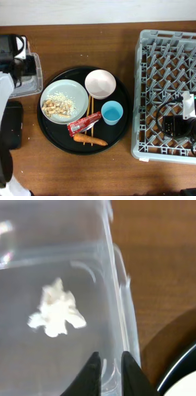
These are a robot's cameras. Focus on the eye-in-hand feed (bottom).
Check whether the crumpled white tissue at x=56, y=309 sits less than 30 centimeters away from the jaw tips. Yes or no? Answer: yes
